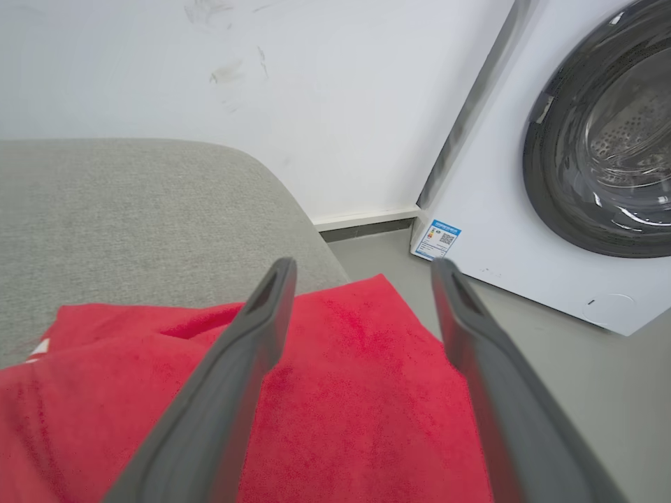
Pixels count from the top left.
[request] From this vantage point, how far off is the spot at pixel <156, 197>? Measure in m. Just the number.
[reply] 0.279
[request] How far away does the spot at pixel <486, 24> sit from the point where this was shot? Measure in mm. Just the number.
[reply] 548
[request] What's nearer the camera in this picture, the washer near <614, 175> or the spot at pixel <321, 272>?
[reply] spot at pixel <321, 272>
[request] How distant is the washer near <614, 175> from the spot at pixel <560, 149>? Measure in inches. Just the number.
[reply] 5.2
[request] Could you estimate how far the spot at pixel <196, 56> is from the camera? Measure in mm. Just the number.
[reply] 443
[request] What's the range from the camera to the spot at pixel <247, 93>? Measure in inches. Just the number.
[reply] 19.7
